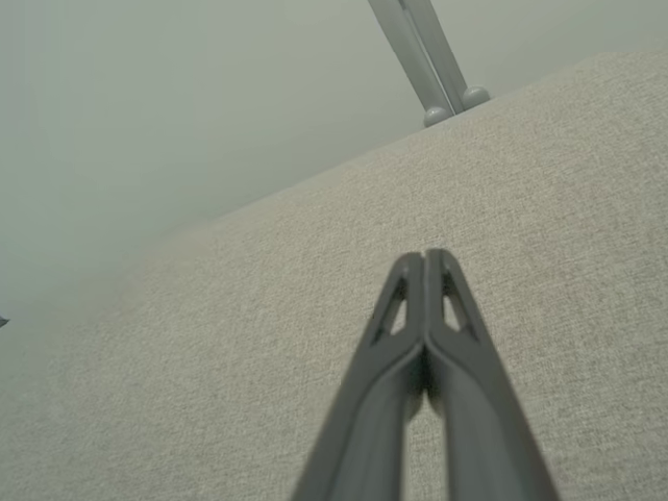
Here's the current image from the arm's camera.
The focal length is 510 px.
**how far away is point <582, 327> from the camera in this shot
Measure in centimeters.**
approx. 20.1cm

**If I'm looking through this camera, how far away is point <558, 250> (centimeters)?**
approx. 23.4cm

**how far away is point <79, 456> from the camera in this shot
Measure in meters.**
approx. 0.337m

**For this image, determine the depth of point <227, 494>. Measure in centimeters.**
approx. 24.8cm

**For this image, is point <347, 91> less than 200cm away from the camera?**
yes

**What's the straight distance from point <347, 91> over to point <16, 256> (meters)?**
approx. 0.675m

